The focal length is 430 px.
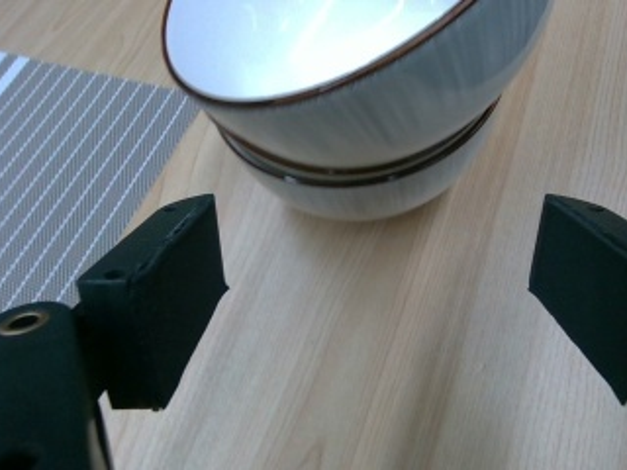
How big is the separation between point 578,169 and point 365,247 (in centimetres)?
10.7

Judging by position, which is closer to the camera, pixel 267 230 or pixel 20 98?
pixel 267 230

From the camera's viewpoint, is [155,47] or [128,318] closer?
[128,318]

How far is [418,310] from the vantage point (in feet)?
0.58

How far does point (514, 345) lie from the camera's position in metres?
0.16

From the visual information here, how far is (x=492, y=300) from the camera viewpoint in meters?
0.17

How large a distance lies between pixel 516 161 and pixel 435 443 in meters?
0.13

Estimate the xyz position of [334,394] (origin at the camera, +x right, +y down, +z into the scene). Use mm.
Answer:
(9, 65, 172)

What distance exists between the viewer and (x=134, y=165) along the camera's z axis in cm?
24.6

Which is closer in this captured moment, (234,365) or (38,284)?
(234,365)

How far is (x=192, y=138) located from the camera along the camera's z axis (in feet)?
0.81

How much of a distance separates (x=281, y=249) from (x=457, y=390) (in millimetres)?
99

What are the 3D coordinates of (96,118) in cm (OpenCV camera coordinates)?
(-13.1, -7.1, 26.9)

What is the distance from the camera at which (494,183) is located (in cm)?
19.5

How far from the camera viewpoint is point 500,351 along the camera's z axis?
164mm

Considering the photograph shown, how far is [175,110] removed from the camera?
10.17 inches

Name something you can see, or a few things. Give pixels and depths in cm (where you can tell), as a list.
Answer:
- grey striped placemat [24,147]: 27.0 cm
- stacked bowls [359,118]

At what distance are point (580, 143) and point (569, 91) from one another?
0.110ft
